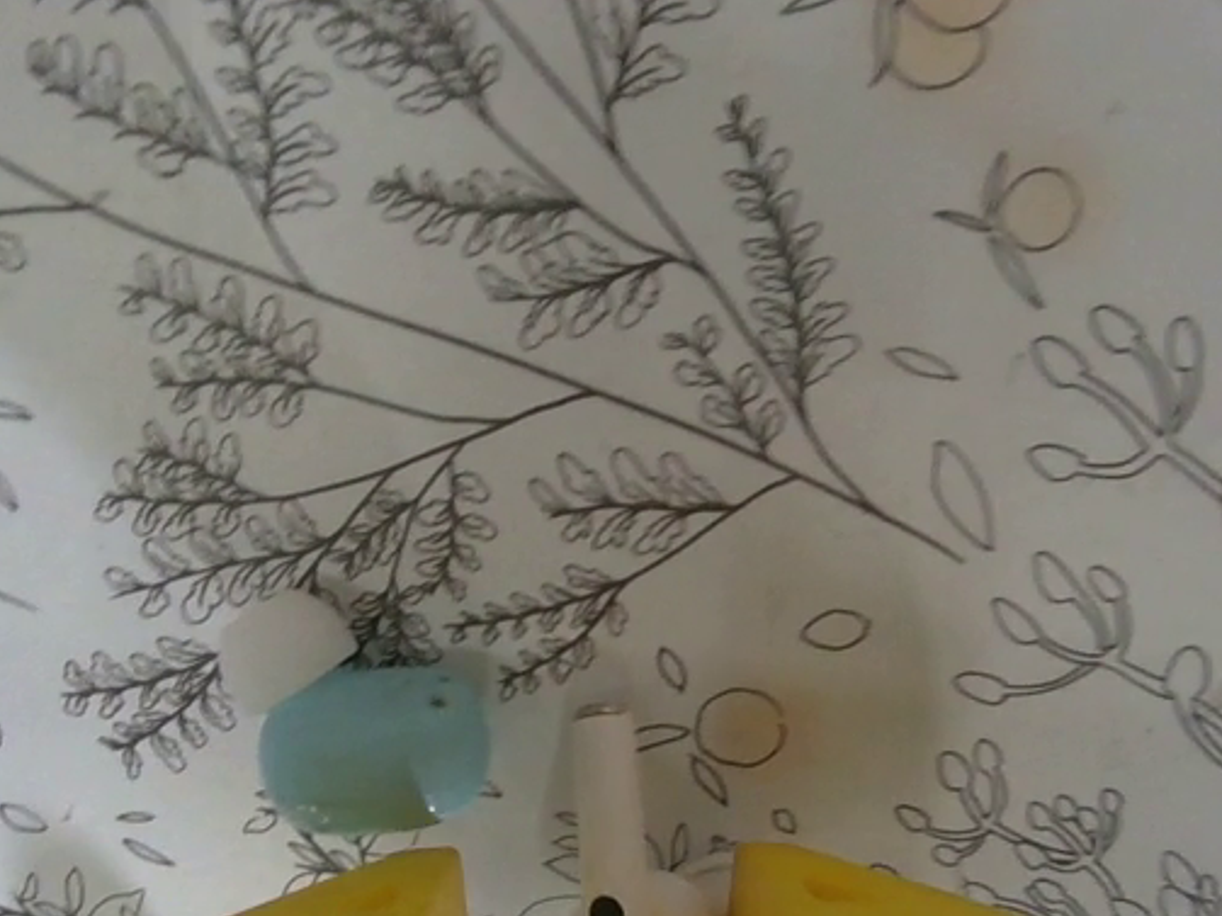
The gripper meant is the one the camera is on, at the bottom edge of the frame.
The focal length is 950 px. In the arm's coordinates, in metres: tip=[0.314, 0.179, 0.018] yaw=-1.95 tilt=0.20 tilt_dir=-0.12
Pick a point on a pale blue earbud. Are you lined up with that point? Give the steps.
Pale blue earbud: at (370, 742)
Spot straight below the gripper: (599, 892)
Error right in the picture ≈ -0.020 m
Error up in the picture ≈ 0.020 m
Picture right, in the arm's axes = (cos(yaw), sin(yaw)) = (cos(-1.95), sin(-1.95)) = (-0.370, -0.929)
Picture up, in the arm's axes = (-sin(yaw), cos(yaw)) = (0.929, -0.370)
Move = error right · picture right + error up · picture up = -0.020 · (-0.370, -0.929) + 0.020 · (0.929, -0.370) = (0.026, 0.011) m
Target = tip + move = (0.314, 0.179) + (0.026, 0.011) = (0.340, 0.190) m
Length of the move = √(0.026² + 0.011²) = 0.028 m
Lined up (within 0.02 m)? 0.028 ≥ 0.02, so no
